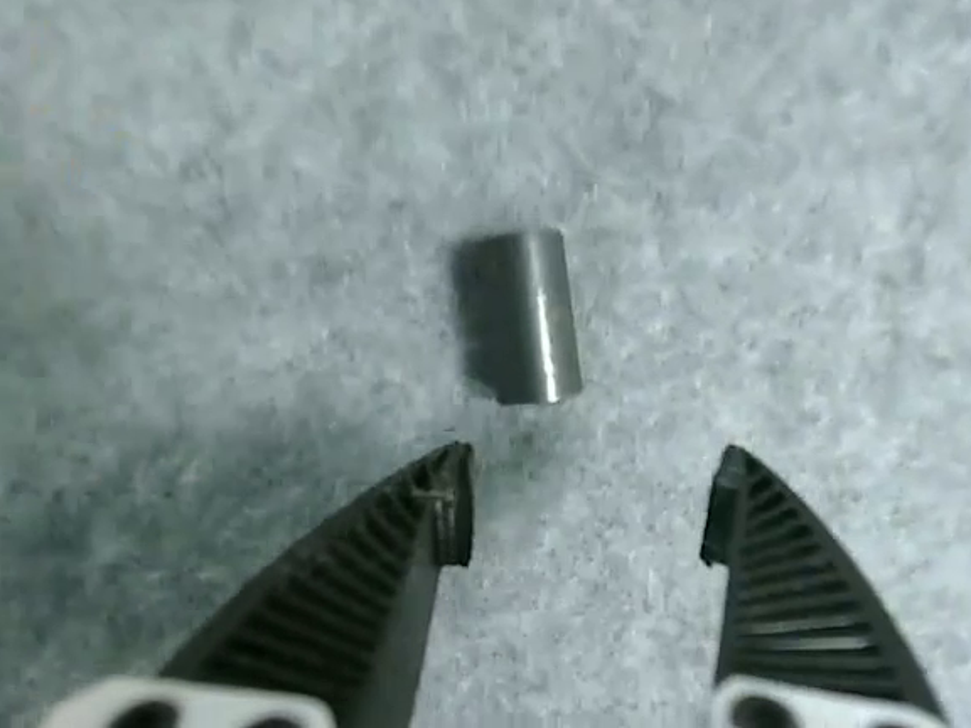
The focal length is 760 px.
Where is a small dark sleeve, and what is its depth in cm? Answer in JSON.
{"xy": [518, 315], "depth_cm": 14.8}
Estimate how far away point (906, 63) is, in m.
0.163
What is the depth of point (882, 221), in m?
0.163
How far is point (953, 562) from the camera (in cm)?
16.3
